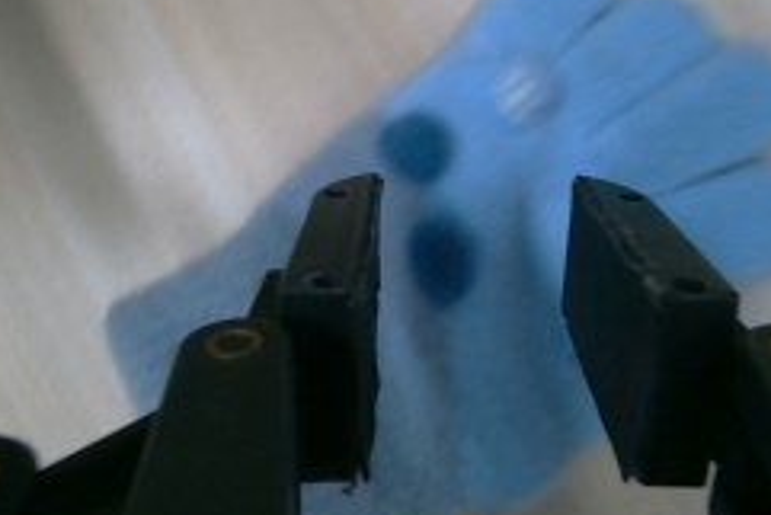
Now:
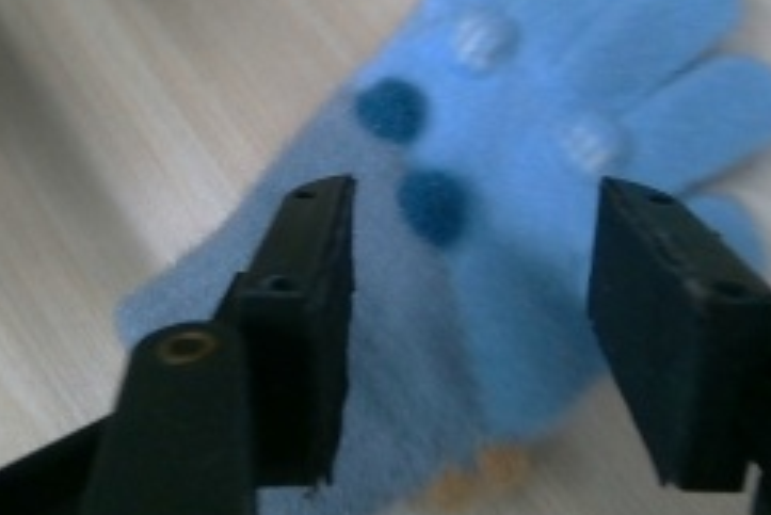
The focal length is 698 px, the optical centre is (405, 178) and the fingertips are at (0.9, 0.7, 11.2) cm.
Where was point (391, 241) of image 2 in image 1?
[398, 286]
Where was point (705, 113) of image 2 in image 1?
[732, 224]
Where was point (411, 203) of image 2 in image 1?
[424, 252]
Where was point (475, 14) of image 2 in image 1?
[523, 62]
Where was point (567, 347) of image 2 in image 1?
[552, 422]
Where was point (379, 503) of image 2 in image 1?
out of view
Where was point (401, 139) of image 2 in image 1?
[423, 178]
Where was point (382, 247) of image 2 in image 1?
[389, 289]
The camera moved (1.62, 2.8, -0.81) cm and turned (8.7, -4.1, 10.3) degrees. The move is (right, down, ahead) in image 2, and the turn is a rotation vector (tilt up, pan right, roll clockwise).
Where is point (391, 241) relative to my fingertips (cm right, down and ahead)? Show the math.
Same point in image 1: (398, 286)
Lens distortion: small
With the camera's turn undone = (398, 286) rotated by (-8.7, 4.1, -10.3) degrees = (478, 393)
Disparity in y = 393 - 241 = 152 px
Pixels from centre = 393 - 178 = 215 px
Depth = (focal length · move down - pixels from centre · move ahead) / disparity = (698 · 2.8 - 215 · (-0.81)) / 152 = (1954.4 - (-174.15)) / 152 = 2128.55 / 152 = 14.0 cm
Right of the camera = (x - centre x) · depth / focal length = (391 - 405) · 14.0 / 698 = -0.3 cm
Down from the camera = (y - centre y) · depth / focal length = (241 - 178) · 14.0 / 698 = 1.3 cm
From the fingertips = (right, down, depth) - fingertips = (-0.3, 1.3, 14.0) - (0.9, 0.7, 11.2) = (-1.2, 0.6, 2.8) cm
Would the fingertips close on that exact spot? no
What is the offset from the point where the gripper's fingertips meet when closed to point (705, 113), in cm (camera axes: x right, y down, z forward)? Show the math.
Same point in image 1: (732, 224)
Lens distortion: small
With the camera's turn undone = (732, 224) rotated by (-8.7, 4.1, -10.3) degrees = (814, 268)
Disparity in y = 268 - 113 = 155 px
Pixels from centre = 268 - 178 = 90 px
Depth = (focal length · move down - pixels from centre · move ahead) / disparity = (698 · 2.8 - 90 · (-0.81)) / 155 = (1954.4 - (-72.9)) / 155 = 2027.3 / 155 = 13.1 cm
Right of the camera = (x - centre x) · depth / focal length = (705 - 405) · 13.1 / 698 = 5.6 cm
Down from the camera = (y - centre y) · depth / focal length = (113 - 178) · 13.1 / 698 = -1.2 cm
From the fingertips = (right, down, depth) - fingertips = (5.6, -1.2, 13.1) - (0.9, 0.7, 11.2) = (4.7, -1.9, 1.9) cm
Would the fingertips close on that exact spot? no
